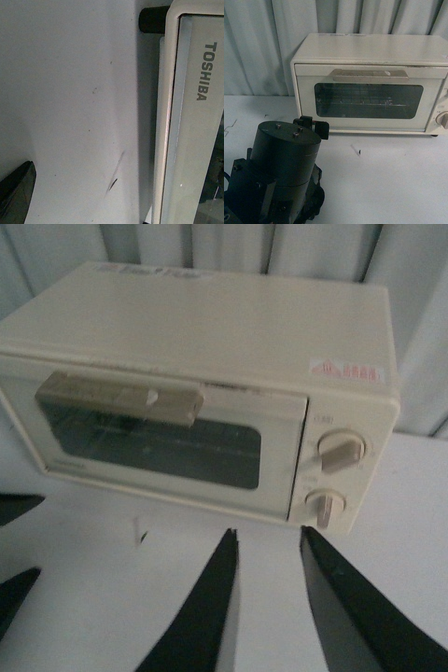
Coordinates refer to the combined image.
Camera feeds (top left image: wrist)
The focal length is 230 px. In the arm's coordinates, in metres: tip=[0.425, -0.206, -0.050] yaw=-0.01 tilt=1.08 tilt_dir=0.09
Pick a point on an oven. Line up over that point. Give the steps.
Oven: at (202, 118)
Going straight down, the gripper lands at: (60, 143)
Offset right in the picture: about 0.084 m
Offset up in the picture: about -0.005 m (measured parallel to the ground, though from here the point appears above the landing spot)
Picture right, in the arm's axes = (cos(yaw), sin(yaw)) = (cos(-0.01), sin(-0.01)) = (1.000, -0.010)
Picture up, in the arm's axes = (-sin(yaw), cos(yaw)) = (0.010, 1.000)
Move = offset right * picture right + offset up * picture up = 0.084 * (1.000, -0.010) + (-0.005) * (0.010, 1.000) = (0.084, -0.006) m
New position = tip + move = (0.425, -0.206) + (0.084, -0.006) = (0.509, -0.212) m
Length of the move = sqrt(0.084^2 + (-0.006)^2) = 0.084 m
Lined up to begin with (within 0.02 m)? 0.084 >= 0.02, so no
